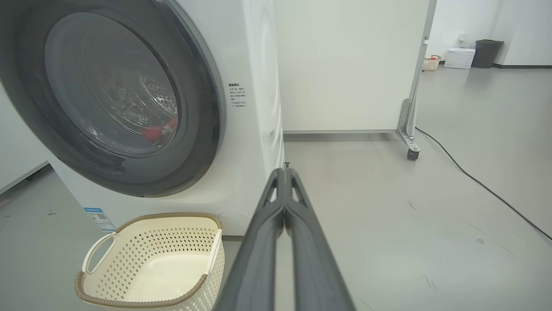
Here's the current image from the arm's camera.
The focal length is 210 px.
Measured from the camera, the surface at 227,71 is 14.4 in away.
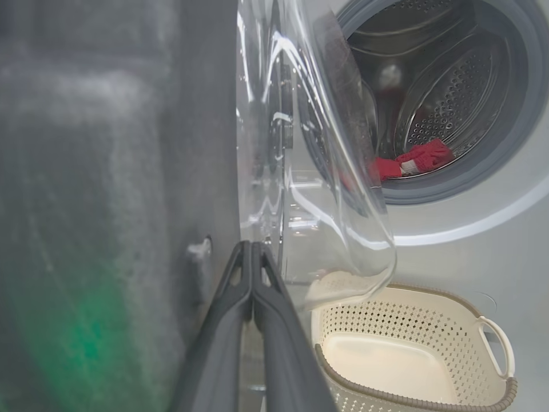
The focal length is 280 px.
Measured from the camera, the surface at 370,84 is 28.1 in away.
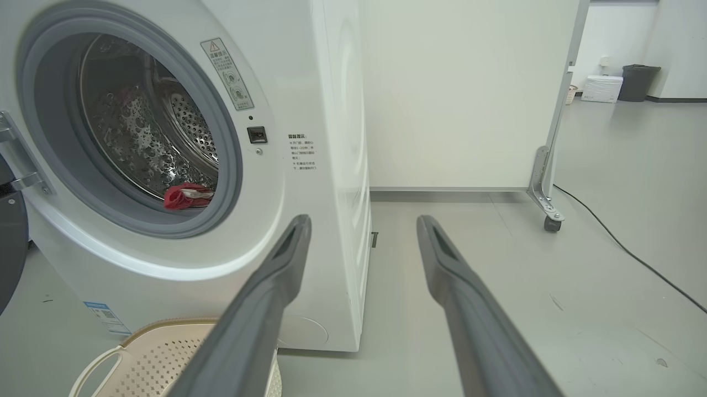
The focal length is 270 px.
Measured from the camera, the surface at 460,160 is 35.8 in away.
